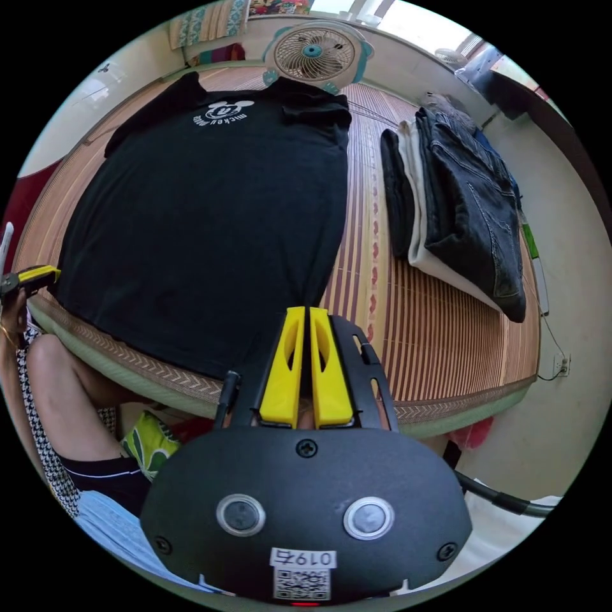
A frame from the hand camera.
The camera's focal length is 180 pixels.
Seen from the camera, the spot at pixel (207,349) lies at a depth of 7 inches.
The camera sees the spot at pixel (180,338) at a depth of 7 inches.
The real-world distance between the spot at pixel (160,230) and the spot at pixel (375,322) is approximately 13 inches.
